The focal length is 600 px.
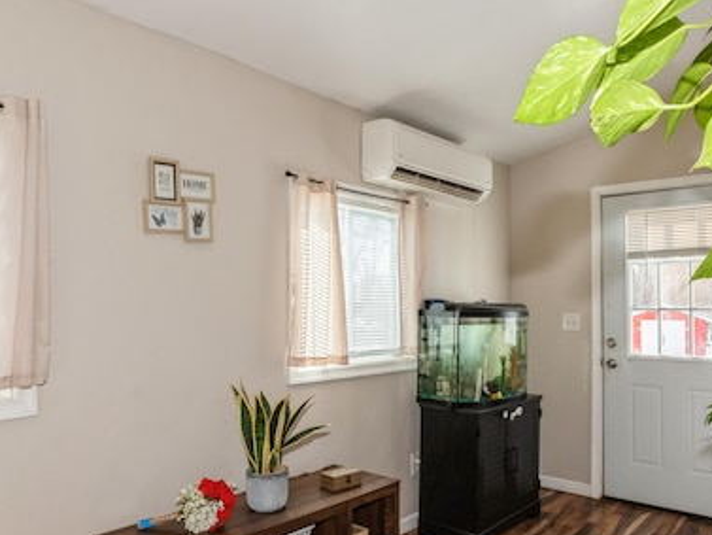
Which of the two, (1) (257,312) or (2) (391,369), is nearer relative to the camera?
(1) (257,312)

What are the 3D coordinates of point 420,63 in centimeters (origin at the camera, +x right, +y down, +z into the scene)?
(30, -94, 279)

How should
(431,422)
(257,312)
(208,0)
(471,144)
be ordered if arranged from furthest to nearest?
(471,144) → (431,422) → (257,312) → (208,0)

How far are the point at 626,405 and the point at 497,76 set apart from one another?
2264mm

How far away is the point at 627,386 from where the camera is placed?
3.75 metres

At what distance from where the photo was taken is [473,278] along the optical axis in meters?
3.98

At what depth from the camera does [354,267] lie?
126 inches

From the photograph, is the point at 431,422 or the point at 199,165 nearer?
the point at 199,165

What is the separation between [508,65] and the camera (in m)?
2.90

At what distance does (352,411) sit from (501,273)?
1.77 metres

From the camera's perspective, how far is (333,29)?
97.1 inches

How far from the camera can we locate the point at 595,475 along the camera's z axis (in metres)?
3.82

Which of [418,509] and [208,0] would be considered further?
[418,509]

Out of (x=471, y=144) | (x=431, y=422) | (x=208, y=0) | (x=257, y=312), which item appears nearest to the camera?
(x=208, y=0)

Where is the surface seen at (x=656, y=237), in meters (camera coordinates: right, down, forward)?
(1.91, -0.19, 3.69)

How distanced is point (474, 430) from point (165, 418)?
1559 mm

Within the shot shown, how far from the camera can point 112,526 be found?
7.03 feet

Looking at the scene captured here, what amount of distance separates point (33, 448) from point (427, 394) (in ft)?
6.49

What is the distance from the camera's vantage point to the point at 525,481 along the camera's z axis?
3.42 m

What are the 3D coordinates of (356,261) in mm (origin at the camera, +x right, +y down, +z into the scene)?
(6, -26, 3206)

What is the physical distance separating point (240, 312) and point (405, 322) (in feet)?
3.49

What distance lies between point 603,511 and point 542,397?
2.63 feet

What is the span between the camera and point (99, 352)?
7.07 ft
